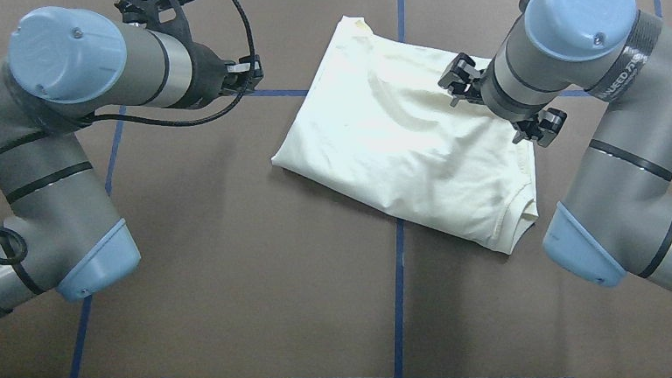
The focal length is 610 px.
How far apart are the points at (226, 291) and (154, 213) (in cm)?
14.9
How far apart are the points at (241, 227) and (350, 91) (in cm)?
24.0
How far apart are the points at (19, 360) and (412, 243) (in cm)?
51.0
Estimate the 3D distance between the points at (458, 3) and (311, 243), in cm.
43.5
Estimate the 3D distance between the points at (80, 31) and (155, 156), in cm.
40.6
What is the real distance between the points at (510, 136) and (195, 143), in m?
0.446
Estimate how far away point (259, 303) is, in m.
0.791
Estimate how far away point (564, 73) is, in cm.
51.7
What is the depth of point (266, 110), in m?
0.890
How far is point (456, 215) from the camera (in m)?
0.802
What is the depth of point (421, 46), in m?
0.918
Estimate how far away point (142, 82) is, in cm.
54.7
